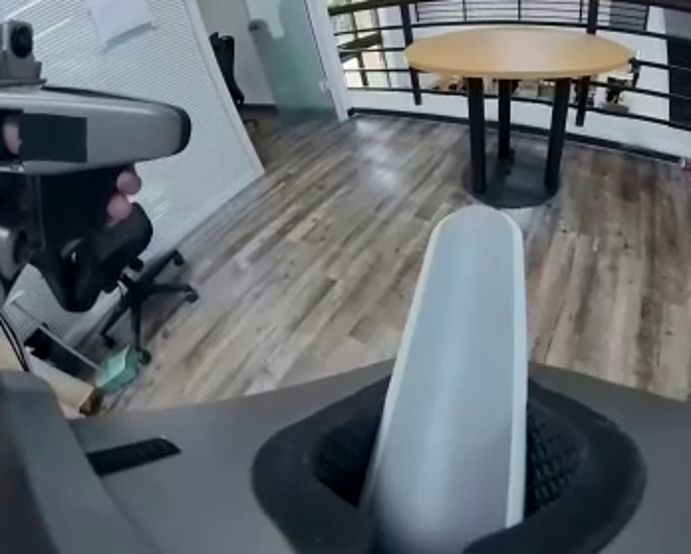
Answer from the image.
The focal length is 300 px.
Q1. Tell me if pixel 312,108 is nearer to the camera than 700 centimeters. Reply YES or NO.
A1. YES.

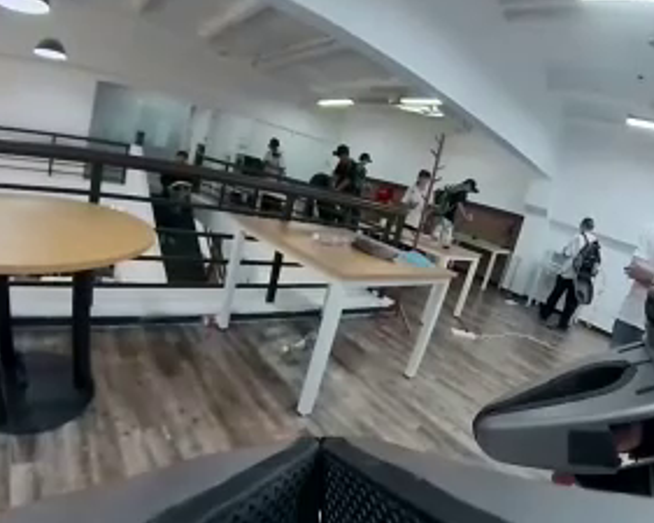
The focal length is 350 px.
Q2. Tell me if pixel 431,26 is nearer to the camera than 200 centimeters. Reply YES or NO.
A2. NO.

